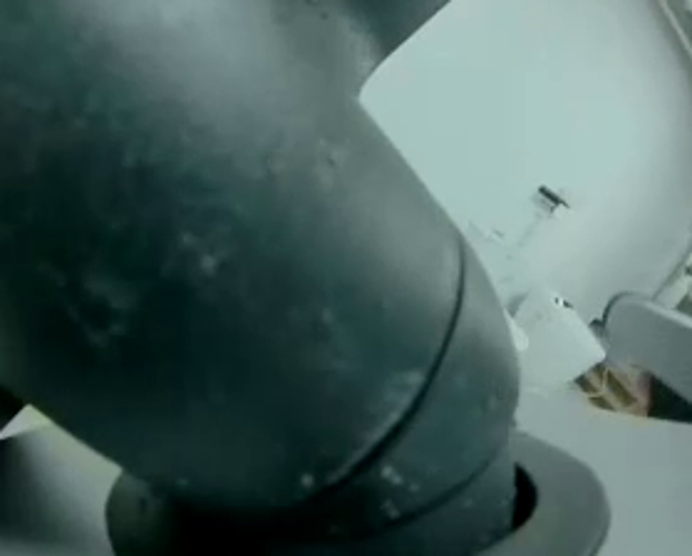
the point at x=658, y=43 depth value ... 6ft
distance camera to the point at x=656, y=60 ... 6ft
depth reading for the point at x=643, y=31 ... 6ft
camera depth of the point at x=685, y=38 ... 6ft
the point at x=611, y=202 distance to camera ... 8ft
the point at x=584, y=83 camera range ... 6ft
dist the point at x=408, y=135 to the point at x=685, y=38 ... 7ft
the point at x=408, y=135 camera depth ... 6ft
